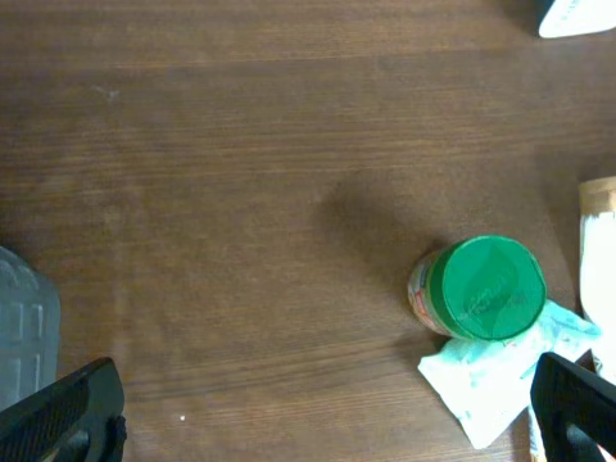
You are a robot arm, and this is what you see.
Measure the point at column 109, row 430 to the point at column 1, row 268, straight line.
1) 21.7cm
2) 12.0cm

1) 21.7cm

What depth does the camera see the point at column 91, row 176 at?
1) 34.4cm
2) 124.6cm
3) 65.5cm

1) 34.4cm

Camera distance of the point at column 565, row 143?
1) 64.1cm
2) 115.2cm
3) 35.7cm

3) 35.7cm

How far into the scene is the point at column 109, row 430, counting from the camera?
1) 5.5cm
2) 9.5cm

2) 9.5cm

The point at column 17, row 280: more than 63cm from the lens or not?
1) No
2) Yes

1) No

